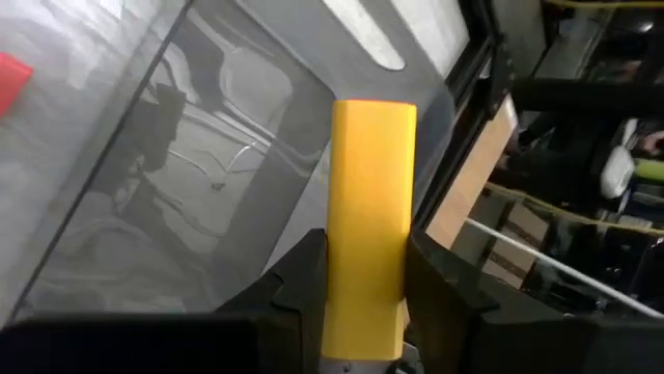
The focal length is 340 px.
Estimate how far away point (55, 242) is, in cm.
15.4
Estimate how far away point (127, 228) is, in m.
0.172
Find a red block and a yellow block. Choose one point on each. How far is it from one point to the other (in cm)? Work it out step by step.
Red block: at (15, 71), depth ≈ 13.2 cm
Yellow block: at (375, 124), depth ≈ 9.2 cm
Difference in the image plane ≈ 14.0 cm
Depth difference = 13.2 − 9.2 = 4.0 cm
Straight-line distance = √(difference in the image plane² + depth difference²) = √(14.0² + 4.0²) = 14.6 cm
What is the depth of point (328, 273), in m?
0.093
